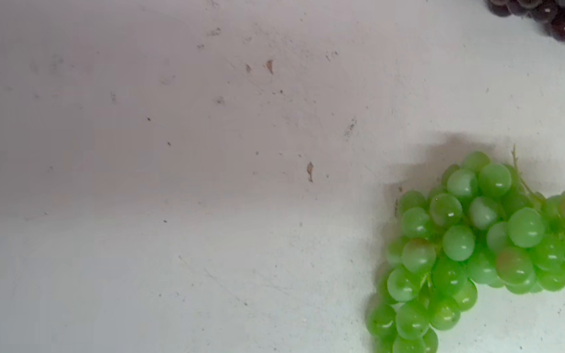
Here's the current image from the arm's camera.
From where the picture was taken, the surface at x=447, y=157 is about 0.27 m away.
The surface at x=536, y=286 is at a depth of 0.22 m.
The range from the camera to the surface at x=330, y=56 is 0.28 m.
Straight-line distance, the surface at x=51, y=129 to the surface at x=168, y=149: 0.06 m.
